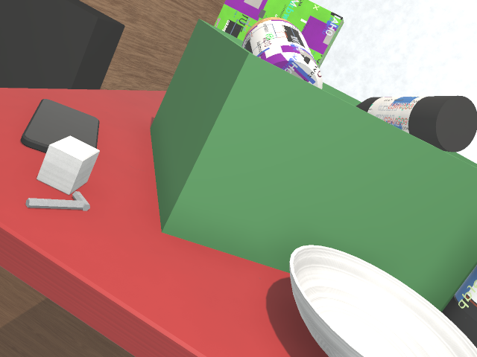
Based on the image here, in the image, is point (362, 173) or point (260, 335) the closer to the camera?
point (260, 335)

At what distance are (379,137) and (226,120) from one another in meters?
0.141

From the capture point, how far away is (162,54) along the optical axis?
3530 millimetres

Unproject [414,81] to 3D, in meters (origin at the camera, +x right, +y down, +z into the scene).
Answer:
(1.143, -0.633, 2.966)

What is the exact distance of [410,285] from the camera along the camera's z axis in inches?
19.24

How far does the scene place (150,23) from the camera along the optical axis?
3296 mm

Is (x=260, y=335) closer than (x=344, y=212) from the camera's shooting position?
Yes

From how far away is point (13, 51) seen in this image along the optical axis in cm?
196.5

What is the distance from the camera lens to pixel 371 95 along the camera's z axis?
3.126 m

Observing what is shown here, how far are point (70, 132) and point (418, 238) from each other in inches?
14.96

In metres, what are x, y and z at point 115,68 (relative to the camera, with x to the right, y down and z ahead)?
(-0.887, -0.801, 3.297)

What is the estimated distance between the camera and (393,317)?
42.6 cm

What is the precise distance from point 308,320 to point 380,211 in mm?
162

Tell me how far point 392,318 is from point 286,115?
0.710ft

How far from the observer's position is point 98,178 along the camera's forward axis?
0.436 meters

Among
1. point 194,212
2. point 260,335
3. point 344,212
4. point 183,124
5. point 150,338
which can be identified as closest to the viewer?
point 150,338

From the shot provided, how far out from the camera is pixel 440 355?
39.1 centimetres
